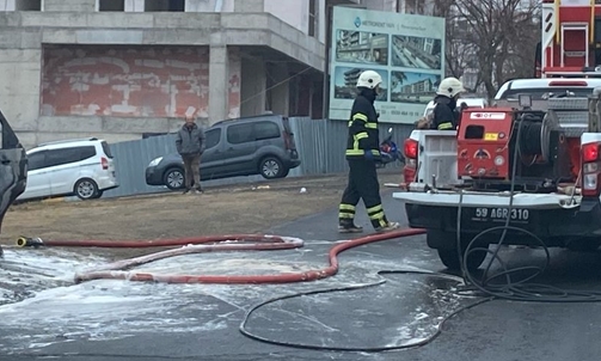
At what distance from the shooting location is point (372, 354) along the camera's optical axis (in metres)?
8.65

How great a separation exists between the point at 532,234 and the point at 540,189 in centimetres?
39

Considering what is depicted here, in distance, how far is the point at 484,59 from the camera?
45.0 meters

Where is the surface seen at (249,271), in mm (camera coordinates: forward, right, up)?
(12284, -460, -810)

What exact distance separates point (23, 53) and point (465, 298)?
34.9 metres

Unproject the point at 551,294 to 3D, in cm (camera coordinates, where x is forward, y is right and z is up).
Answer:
(1122, 201, -91)

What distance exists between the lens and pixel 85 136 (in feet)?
148

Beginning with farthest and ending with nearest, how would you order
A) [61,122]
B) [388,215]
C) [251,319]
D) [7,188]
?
1. [61,122]
2. [388,215]
3. [7,188]
4. [251,319]

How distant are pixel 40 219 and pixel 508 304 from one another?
1031cm

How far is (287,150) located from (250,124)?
1154mm

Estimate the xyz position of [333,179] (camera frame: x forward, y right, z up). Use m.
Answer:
(32.84, 0.79, 0.02)

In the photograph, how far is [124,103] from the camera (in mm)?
45134

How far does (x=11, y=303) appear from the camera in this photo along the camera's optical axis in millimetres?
10855

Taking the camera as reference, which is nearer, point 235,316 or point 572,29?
point 235,316

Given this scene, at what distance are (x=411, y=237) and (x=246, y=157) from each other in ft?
60.2

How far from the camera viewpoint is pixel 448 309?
34.5ft

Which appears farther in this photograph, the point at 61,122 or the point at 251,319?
the point at 61,122

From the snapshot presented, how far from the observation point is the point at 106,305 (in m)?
10.5

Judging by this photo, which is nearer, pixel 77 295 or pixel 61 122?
pixel 77 295

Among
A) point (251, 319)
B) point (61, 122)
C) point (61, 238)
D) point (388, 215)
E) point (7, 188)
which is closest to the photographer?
point (251, 319)

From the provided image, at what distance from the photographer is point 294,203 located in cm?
2145

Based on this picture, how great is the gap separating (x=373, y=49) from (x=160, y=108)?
763 centimetres

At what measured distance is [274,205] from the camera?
69.2 feet
